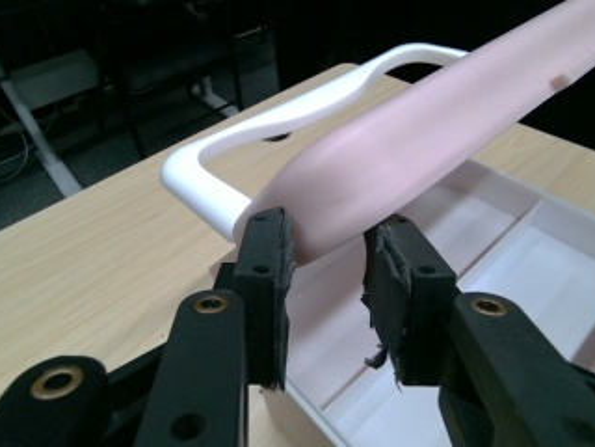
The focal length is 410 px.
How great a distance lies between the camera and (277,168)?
53.1 cm

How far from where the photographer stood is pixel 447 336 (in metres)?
0.075

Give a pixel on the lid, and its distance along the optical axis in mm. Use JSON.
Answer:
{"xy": [458, 112], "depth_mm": 100}

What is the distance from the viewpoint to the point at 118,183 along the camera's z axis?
20.81 inches

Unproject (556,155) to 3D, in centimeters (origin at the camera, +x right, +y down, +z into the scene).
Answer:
(33.1, -8.7, 51.5)

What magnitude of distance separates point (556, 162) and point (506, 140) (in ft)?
0.223

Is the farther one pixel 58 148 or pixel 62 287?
pixel 58 148

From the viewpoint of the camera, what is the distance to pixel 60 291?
405 mm

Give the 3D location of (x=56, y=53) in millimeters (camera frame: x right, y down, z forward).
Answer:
(-965, -682, 1596)

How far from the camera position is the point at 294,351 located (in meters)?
0.235

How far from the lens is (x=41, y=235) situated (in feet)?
1.527

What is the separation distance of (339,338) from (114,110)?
2054 mm

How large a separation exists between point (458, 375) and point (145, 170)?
538 mm

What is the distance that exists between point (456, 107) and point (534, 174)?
0.467m

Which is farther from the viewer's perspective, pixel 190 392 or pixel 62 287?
pixel 62 287

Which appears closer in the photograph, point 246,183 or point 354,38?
point 246,183

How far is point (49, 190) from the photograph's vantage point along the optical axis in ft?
5.180

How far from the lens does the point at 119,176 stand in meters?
0.540
